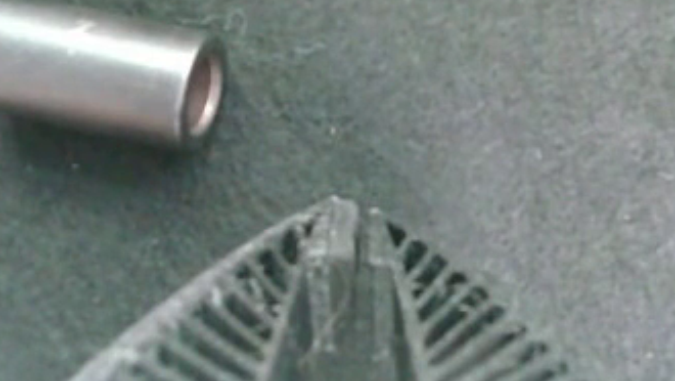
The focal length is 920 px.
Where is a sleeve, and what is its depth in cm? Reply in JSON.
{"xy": [88, 68], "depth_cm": 13.4}
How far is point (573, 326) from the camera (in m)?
0.14
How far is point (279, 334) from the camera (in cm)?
10.3
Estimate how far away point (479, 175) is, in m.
0.14
